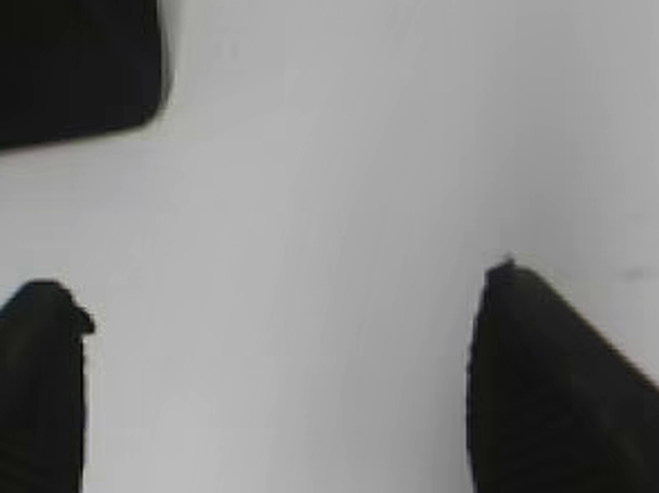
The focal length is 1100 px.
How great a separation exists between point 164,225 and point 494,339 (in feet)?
1.154

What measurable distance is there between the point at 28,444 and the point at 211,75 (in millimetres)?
375

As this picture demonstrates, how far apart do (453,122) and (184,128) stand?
0.370ft

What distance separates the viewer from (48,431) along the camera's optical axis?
106mm

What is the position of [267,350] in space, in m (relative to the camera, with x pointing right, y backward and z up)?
(-0.025, -0.445, -0.041)

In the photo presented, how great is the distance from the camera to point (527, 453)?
10.4cm

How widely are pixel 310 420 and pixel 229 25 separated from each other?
16.8 centimetres

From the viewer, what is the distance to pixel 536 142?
1.494ft

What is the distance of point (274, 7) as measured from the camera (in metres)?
0.465

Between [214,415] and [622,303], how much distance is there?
0.549ft

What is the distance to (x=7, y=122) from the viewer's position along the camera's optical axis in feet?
1.393

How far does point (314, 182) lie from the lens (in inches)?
17.89

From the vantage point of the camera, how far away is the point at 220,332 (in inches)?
17.59

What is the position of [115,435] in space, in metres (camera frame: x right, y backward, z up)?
(-0.085, -0.442, -0.074)

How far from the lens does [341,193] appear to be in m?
0.454

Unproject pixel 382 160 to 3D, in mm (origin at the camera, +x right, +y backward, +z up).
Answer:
(22, -455, 36)

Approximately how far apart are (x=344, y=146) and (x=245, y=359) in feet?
0.314

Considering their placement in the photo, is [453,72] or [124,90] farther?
[453,72]

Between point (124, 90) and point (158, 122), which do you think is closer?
point (124, 90)

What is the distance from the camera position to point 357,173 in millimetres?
455

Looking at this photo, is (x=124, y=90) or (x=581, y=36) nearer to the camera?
(x=124, y=90)
